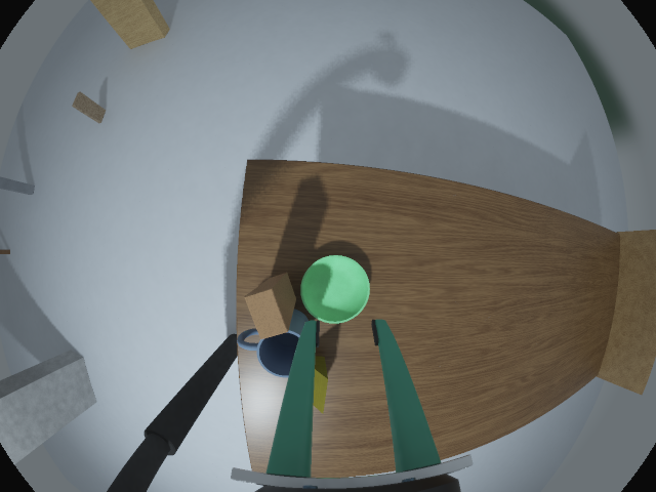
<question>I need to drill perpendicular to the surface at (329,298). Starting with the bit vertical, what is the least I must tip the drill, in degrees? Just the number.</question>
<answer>1</answer>
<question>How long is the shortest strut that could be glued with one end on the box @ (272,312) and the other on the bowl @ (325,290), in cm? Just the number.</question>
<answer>1.0</answer>
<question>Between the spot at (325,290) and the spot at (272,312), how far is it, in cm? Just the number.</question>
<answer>16.0</answer>
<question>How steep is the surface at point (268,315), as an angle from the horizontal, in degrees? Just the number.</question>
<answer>0</answer>
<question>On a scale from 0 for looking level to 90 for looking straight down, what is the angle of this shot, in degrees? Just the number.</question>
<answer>85</answer>
